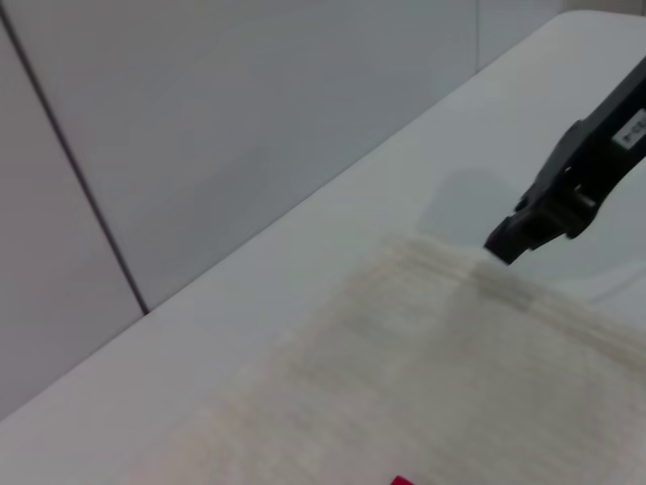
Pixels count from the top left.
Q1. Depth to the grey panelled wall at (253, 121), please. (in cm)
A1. 43.4

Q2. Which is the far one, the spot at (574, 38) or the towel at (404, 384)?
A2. spot at (574, 38)

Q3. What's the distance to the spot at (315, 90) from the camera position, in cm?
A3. 46.6

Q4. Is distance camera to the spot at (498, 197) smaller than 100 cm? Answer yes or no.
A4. yes

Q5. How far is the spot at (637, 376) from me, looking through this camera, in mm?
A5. 326

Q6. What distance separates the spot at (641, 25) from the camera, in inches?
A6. 25.0

